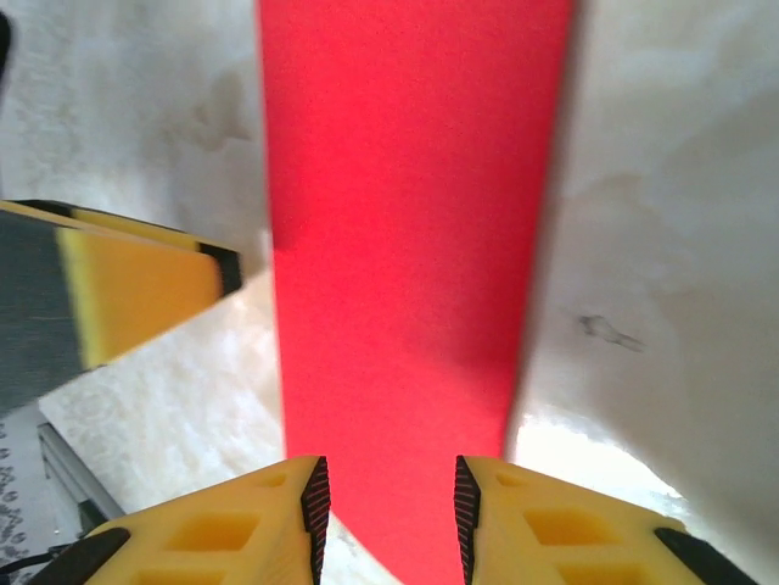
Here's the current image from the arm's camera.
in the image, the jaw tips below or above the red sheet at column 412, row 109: below
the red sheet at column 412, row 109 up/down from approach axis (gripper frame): 6.3 cm up
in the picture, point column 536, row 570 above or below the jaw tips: below
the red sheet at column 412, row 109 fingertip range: 8.9 cm
